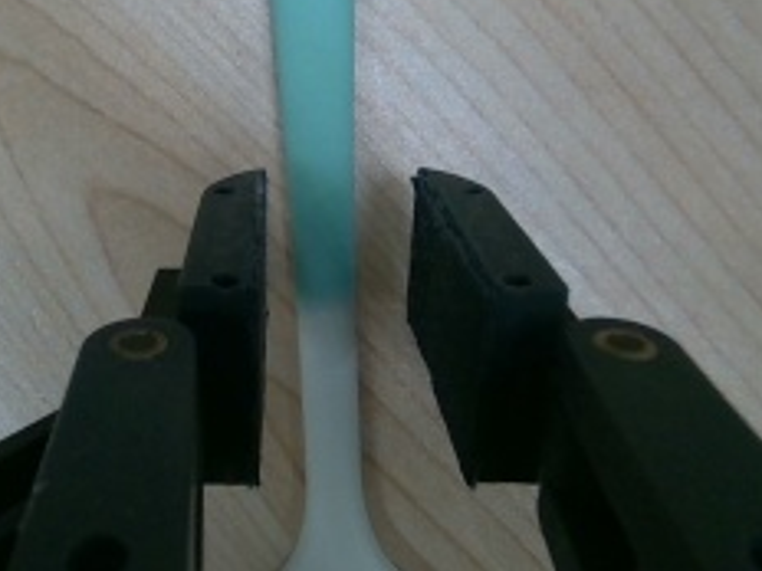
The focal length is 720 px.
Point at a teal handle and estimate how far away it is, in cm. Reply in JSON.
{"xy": [323, 149], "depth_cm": 11.5}
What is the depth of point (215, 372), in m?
0.07
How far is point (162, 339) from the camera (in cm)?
6.9
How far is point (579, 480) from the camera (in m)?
0.07
